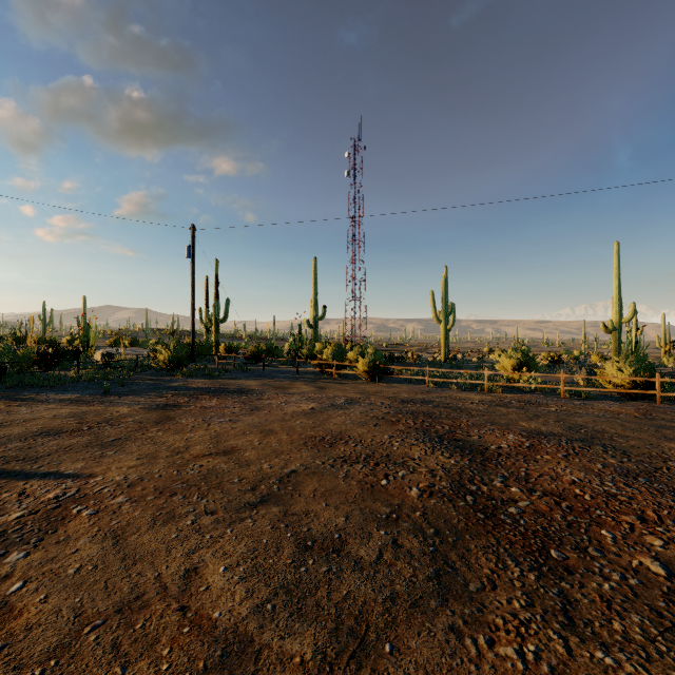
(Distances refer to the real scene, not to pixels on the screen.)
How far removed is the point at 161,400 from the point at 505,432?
9.47 metres

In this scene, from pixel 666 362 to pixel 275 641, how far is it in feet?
206

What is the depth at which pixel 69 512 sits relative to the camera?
11.9 ft

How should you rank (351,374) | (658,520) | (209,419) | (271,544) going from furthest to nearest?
1. (351,374)
2. (209,419)
3. (658,520)
4. (271,544)

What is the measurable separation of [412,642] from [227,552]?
1615 mm

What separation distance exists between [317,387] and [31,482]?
409 inches

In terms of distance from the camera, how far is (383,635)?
211cm

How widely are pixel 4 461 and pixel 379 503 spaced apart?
5630 mm

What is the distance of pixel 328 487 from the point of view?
419 cm

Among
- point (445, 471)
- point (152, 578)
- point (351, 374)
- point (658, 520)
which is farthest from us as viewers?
point (351, 374)

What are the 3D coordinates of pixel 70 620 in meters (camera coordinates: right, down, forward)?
(-1.76, 1.86, 2.22)

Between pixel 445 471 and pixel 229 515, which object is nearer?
pixel 229 515

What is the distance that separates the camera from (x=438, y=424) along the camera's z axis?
286 inches

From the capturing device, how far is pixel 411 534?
10.4 feet

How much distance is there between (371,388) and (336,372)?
471 centimetres

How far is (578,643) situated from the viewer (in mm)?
2039

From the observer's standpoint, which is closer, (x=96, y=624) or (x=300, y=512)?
(x=96, y=624)

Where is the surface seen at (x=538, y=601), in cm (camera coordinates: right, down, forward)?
(142, 187, 239)

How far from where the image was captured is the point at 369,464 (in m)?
4.92

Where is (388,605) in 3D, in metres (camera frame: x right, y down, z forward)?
(0.35, 1.85, 2.33)

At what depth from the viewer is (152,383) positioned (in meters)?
14.1

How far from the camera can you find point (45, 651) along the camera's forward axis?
2004 mm

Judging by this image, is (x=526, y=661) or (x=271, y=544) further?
(x=271, y=544)
